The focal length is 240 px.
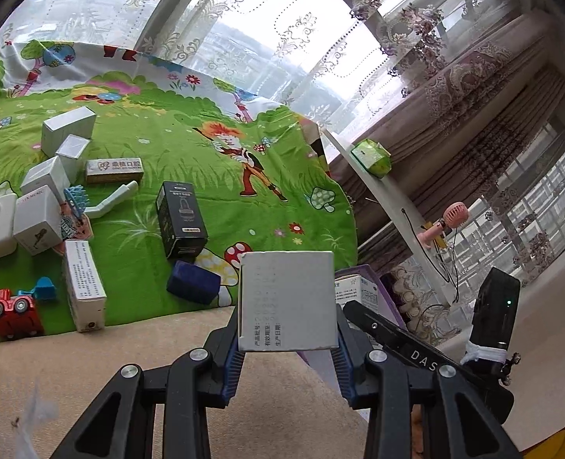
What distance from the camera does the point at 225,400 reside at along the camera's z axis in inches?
2.46

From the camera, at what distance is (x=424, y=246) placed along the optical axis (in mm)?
646

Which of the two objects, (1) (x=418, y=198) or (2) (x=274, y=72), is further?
(1) (x=418, y=198)

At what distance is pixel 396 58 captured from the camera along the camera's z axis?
0.623m

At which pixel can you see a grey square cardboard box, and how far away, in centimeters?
(288, 300), 9.1 centimeters

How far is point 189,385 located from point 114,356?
9.4cm

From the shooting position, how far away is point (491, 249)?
1.294 meters

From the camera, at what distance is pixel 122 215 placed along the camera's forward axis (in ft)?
0.754

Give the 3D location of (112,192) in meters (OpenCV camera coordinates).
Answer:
(-0.204, -0.049, 0.236)

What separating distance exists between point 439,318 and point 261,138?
1.724 meters

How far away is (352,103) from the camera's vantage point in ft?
2.665

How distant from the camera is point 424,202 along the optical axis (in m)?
1.373

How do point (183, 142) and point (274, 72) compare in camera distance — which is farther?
point (274, 72)

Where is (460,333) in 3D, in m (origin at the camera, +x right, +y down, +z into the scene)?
(1.241, 0.701, 1.223)

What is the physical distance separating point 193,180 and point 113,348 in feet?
0.915

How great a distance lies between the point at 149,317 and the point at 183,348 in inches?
2.72

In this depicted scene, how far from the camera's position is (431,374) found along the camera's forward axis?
6.4 cm

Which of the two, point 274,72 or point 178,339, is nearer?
point 178,339
